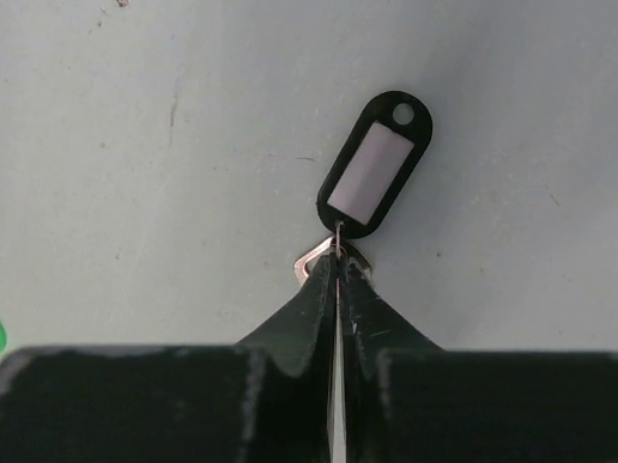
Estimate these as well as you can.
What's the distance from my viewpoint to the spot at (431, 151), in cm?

approx. 14.1 cm

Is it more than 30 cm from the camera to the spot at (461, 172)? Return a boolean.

false

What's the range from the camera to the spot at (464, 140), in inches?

approx. 5.4 in

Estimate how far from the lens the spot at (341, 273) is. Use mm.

approx. 127 mm

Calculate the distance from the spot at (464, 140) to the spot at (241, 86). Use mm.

approx. 71 mm

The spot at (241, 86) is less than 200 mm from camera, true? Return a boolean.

true

